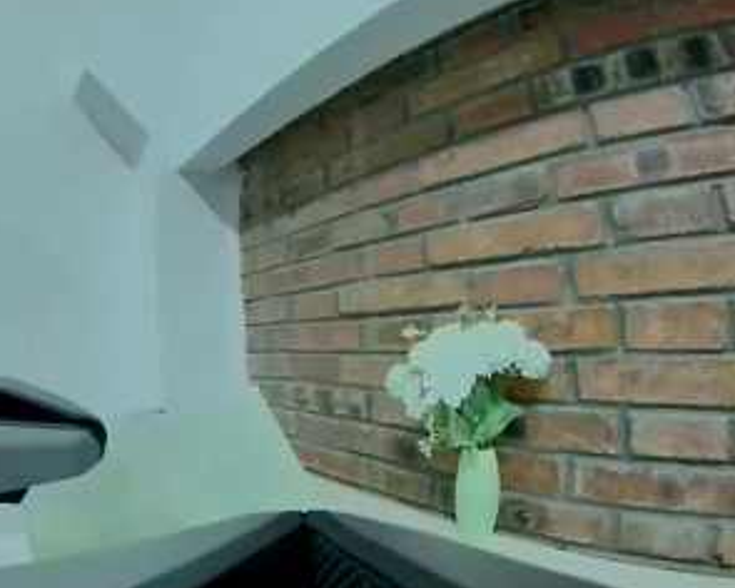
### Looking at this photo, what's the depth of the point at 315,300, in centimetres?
69.7 centimetres

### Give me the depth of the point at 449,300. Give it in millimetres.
528 millimetres

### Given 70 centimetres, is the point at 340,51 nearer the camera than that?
Yes

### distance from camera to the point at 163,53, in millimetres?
762 millimetres

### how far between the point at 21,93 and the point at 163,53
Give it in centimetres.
35.8 centimetres

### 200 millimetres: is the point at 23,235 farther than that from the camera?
Yes

